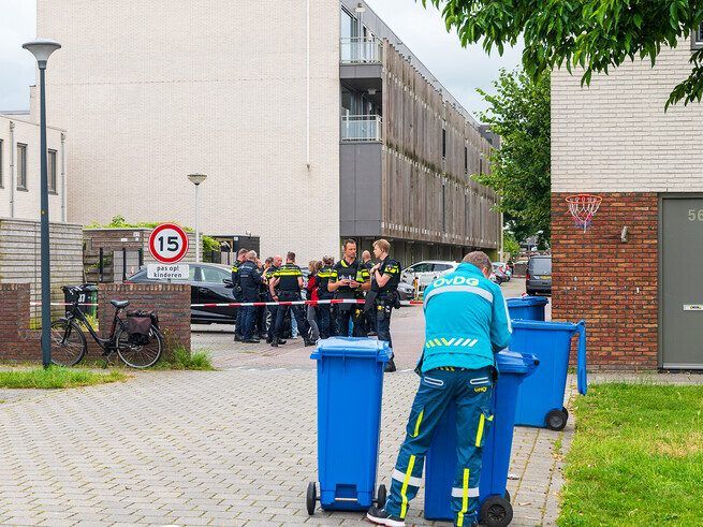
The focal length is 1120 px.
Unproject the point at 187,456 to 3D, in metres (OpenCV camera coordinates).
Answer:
(-1.36, 1.60, 9.29)

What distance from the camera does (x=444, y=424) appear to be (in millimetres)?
7078

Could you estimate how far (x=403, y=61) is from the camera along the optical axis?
2000 inches

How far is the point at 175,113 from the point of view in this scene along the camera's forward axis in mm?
46268

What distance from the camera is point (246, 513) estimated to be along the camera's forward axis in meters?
7.19

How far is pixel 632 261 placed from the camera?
16.2 metres

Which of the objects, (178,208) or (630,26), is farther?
(178,208)

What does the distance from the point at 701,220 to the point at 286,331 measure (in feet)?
31.8

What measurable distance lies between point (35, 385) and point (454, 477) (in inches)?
341

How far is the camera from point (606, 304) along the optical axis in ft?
53.5

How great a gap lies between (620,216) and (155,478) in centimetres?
983

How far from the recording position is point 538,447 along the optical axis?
391 inches

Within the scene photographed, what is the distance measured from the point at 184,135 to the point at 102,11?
635 centimetres

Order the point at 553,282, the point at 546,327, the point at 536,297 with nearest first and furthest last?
the point at 546,327 → the point at 536,297 → the point at 553,282

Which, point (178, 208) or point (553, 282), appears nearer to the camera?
point (553, 282)

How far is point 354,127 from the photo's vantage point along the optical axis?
150 ft

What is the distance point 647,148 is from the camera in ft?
53.5

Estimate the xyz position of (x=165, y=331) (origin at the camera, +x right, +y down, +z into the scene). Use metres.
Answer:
(-2.79, 1.01, 16.86)

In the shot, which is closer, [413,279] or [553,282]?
[553,282]

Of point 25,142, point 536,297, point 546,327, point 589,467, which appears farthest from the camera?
point 25,142

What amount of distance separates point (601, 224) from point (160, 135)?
32.6m

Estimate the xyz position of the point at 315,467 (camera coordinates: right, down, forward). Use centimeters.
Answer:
(-29, 160, 883)

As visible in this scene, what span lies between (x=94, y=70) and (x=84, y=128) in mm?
2468
